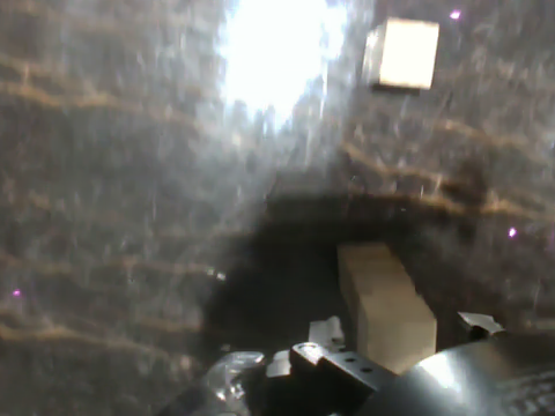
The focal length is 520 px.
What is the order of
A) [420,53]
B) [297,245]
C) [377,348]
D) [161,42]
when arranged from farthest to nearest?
[297,245] > [161,42] > [420,53] > [377,348]

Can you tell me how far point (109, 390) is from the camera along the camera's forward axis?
13.78 inches

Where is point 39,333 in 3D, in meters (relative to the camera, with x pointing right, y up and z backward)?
(-0.151, -0.080, -0.344)

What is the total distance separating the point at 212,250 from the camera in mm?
336

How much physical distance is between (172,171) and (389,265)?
14.3cm

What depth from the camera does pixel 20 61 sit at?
1.035ft

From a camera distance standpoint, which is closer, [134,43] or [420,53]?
[420,53]

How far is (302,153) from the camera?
32.5 cm

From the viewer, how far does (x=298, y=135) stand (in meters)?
0.323

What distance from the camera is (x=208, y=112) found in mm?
321

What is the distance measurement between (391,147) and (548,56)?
0.362ft

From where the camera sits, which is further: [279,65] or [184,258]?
[184,258]

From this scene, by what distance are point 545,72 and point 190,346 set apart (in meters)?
0.284

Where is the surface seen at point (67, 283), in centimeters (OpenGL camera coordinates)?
(-13.2, -4.8, -33.9)

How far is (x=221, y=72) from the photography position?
317 mm

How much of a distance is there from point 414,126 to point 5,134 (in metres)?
0.247

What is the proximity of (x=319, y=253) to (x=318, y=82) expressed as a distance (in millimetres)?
107

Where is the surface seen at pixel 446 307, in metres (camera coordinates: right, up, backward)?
(0.112, -0.066, -0.342)

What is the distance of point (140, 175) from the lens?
1.074 feet

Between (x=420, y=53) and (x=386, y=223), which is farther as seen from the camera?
(x=386, y=223)

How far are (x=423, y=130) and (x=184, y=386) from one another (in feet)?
0.748

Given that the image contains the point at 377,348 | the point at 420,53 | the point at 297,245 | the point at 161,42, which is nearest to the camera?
the point at 377,348

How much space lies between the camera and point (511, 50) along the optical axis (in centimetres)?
31.4
